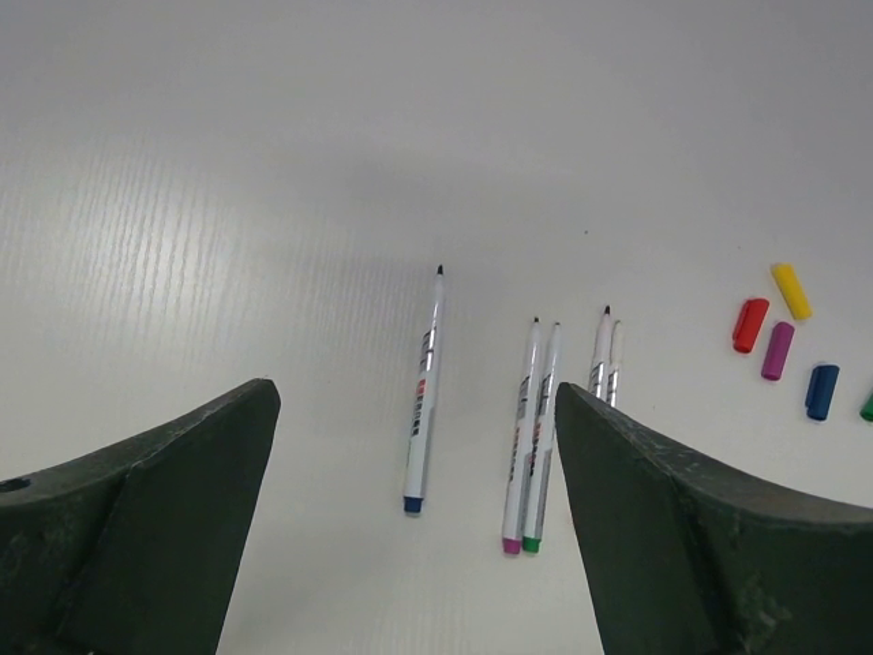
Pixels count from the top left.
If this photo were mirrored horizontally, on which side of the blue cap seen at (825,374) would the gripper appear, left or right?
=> right
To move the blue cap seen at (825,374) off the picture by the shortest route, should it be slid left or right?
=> right
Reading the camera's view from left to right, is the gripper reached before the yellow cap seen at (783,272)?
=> yes
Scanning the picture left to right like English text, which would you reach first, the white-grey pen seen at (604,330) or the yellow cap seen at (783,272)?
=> the white-grey pen
